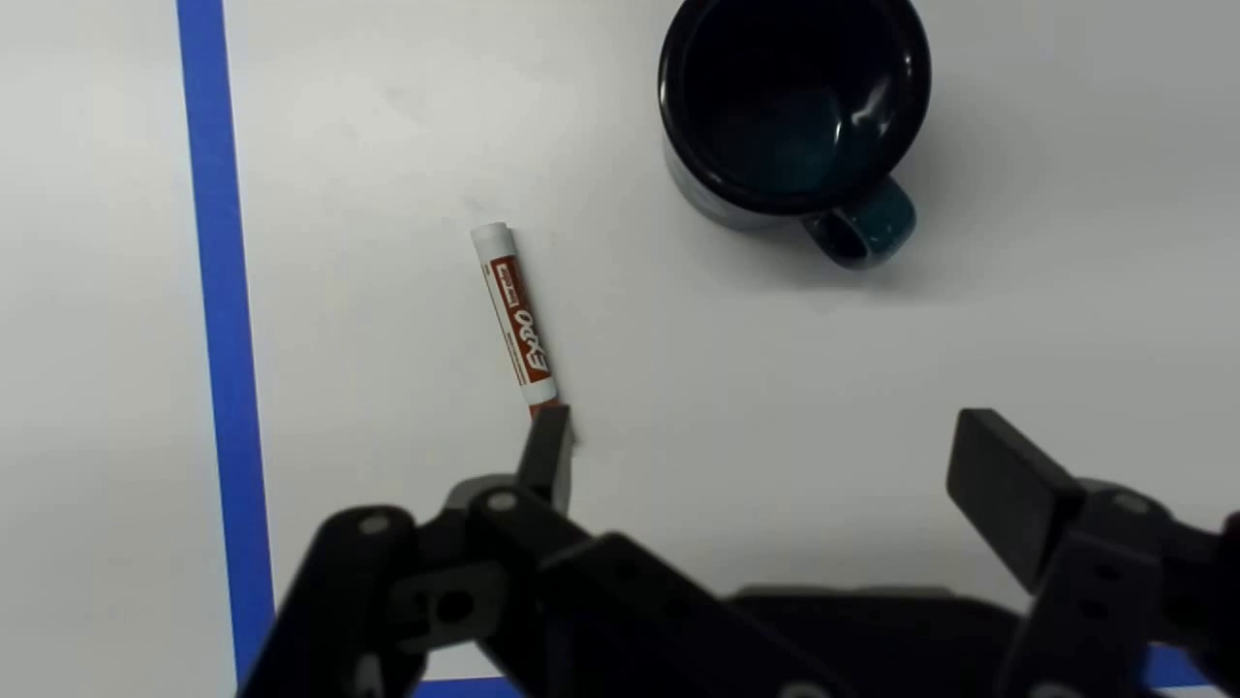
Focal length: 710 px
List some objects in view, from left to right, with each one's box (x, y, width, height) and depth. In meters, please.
1. white dry-erase marker: [471, 223, 87, 194]; 0.366 m
2. dark teal mug: [659, 0, 272, 269]; 0.346 m

